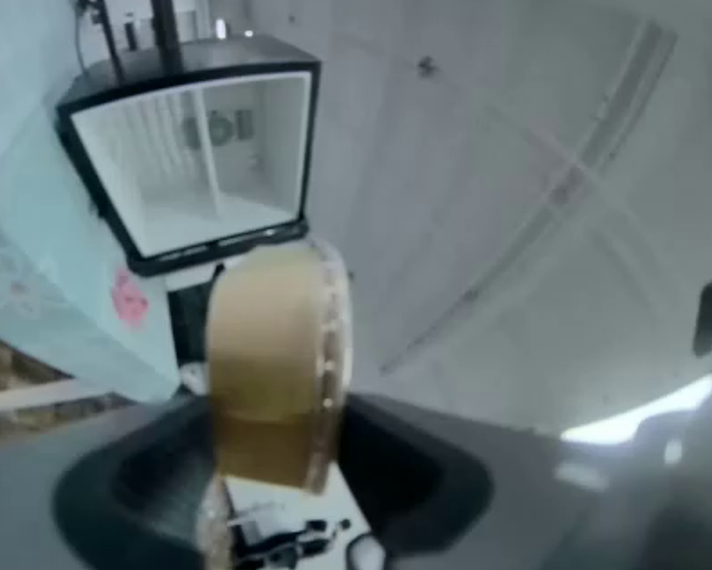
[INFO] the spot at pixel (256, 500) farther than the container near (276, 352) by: 133.1 in
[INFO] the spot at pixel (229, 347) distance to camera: 3.2 in
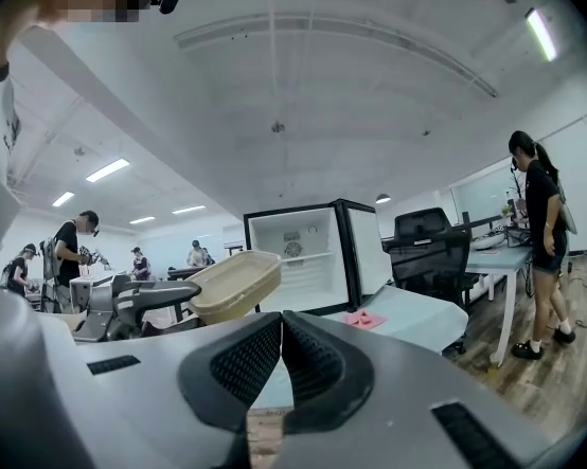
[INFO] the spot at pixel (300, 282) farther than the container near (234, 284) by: 24.2 in
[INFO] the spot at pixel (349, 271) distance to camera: 24.9 in
